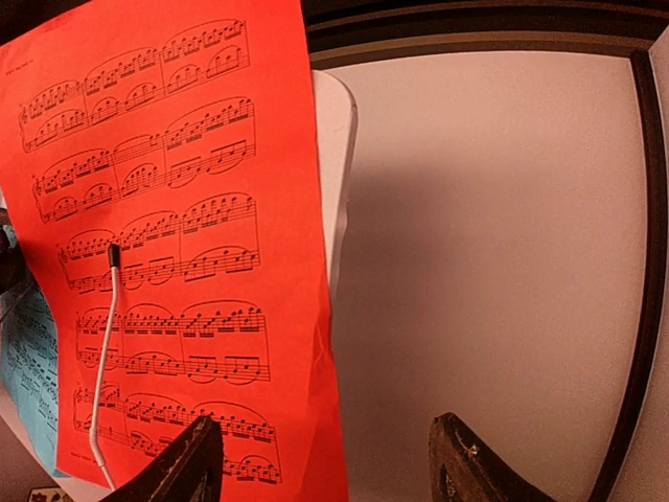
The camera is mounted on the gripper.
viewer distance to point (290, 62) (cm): 13.9
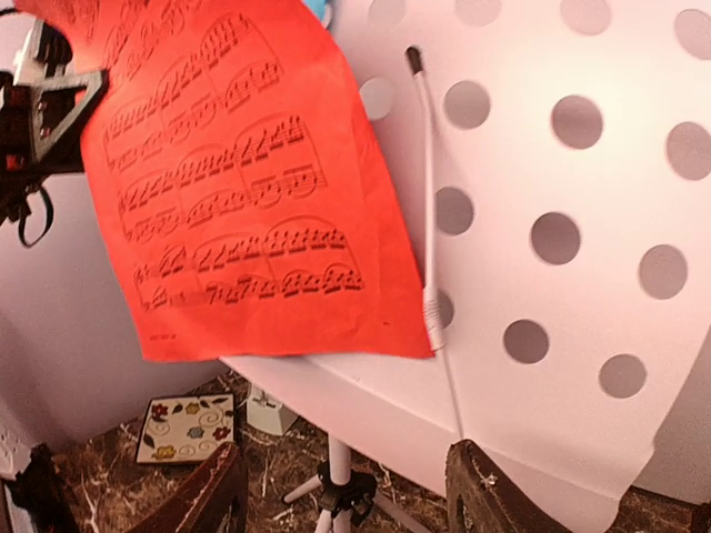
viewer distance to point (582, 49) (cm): 10.2
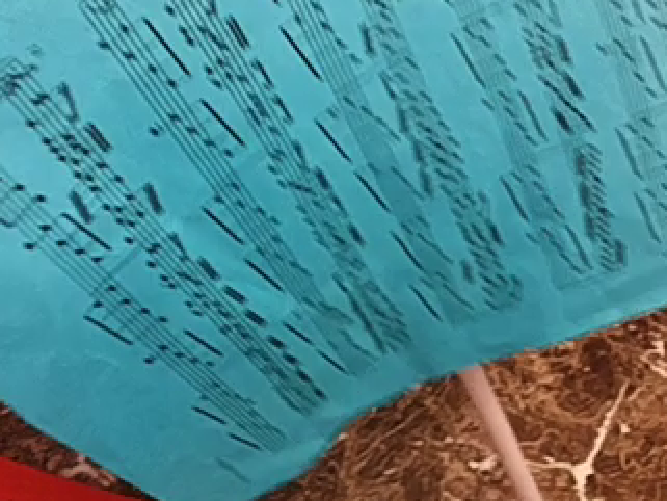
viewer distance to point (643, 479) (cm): 43.9
